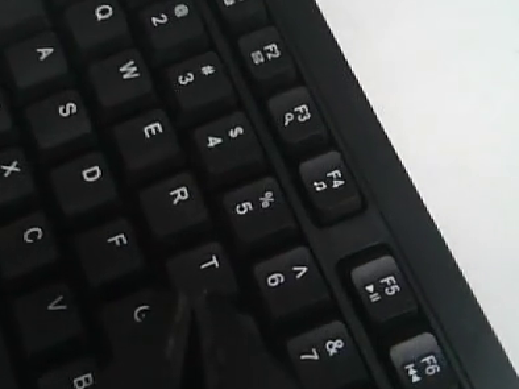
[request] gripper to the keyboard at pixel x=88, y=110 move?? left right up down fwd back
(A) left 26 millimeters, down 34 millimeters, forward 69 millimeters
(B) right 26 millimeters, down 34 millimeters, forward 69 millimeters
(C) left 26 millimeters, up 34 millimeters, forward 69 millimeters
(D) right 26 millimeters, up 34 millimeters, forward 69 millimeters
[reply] (C)
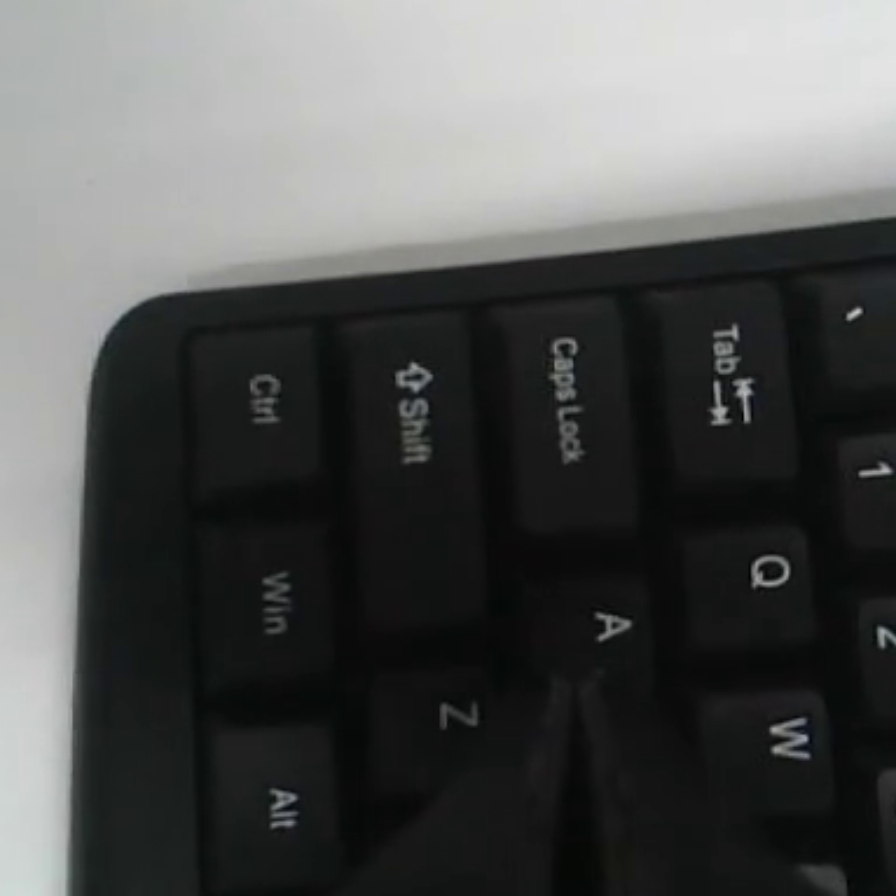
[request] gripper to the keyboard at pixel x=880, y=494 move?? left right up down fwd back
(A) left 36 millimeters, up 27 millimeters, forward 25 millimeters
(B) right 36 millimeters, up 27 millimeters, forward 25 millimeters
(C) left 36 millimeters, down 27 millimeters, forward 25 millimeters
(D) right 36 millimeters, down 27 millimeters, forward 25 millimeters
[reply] (B)
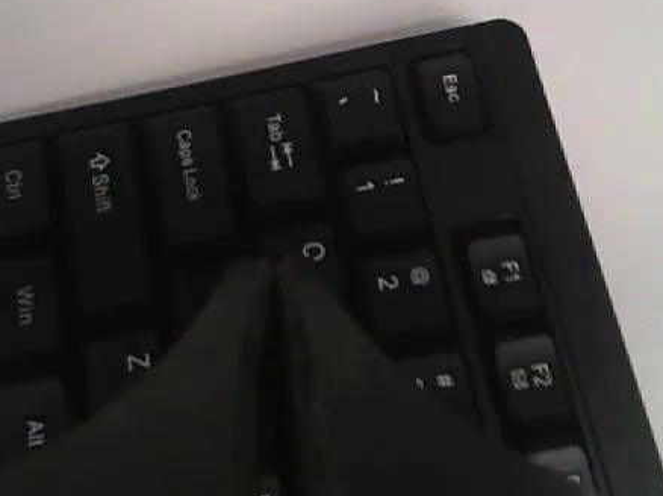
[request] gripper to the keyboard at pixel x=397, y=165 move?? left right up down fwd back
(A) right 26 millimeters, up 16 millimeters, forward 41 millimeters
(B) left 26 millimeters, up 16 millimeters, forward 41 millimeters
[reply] (A)
